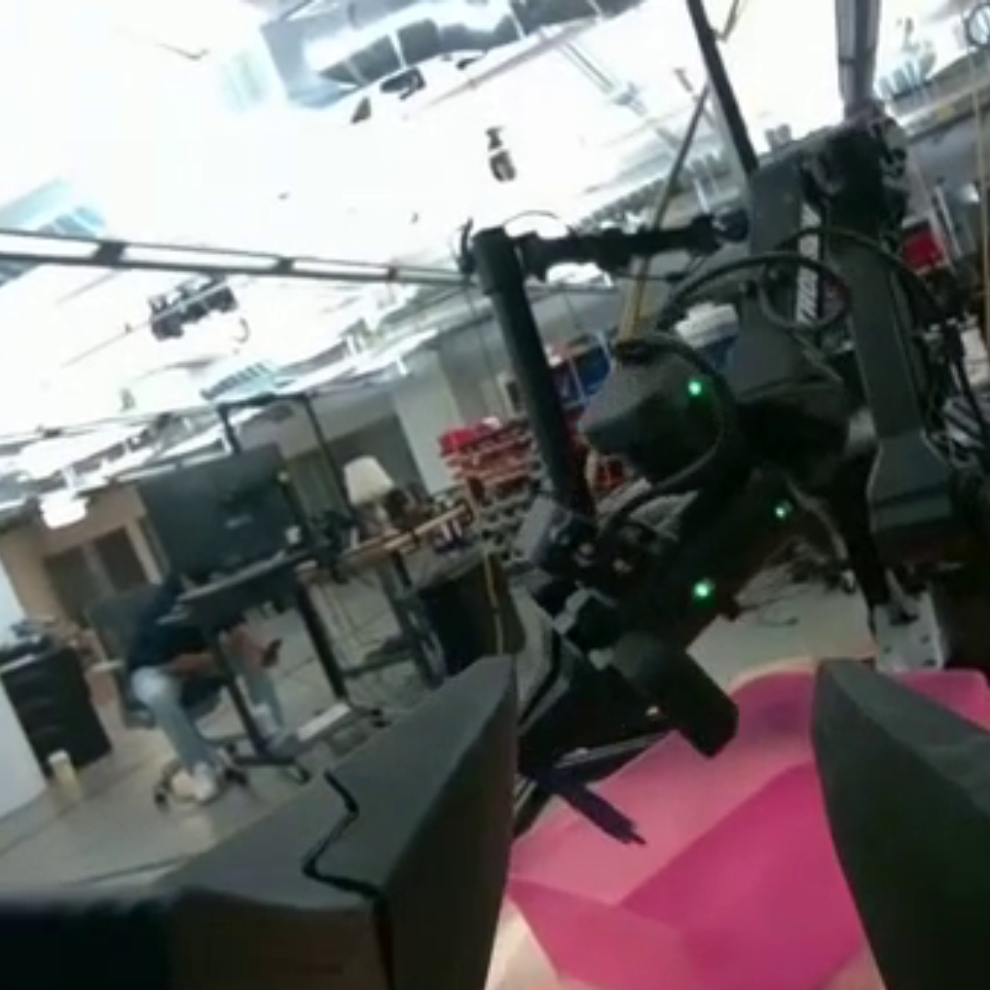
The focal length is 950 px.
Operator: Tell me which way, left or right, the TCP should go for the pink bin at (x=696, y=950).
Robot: right
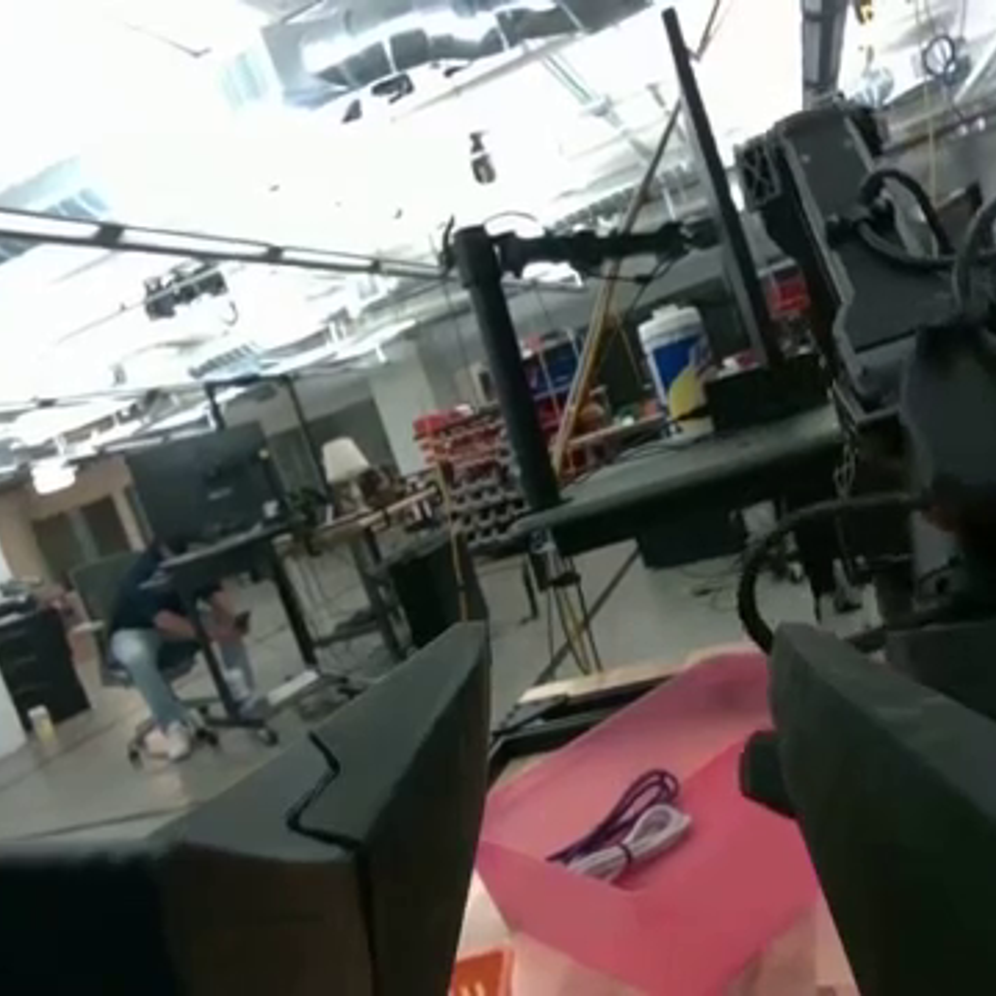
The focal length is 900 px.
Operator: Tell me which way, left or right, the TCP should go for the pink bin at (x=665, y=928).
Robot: right
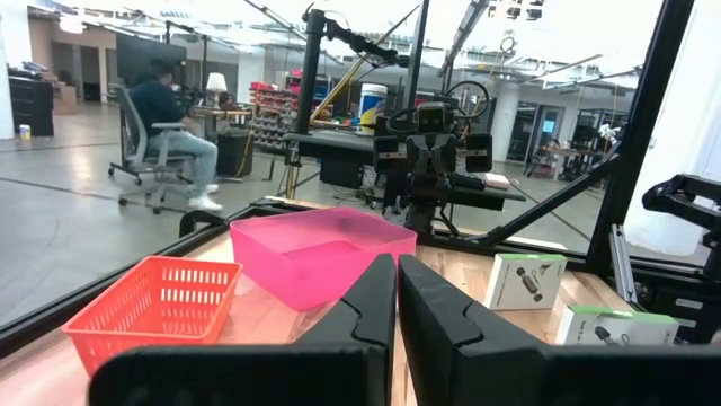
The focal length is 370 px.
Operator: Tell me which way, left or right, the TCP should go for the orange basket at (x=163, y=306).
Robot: left
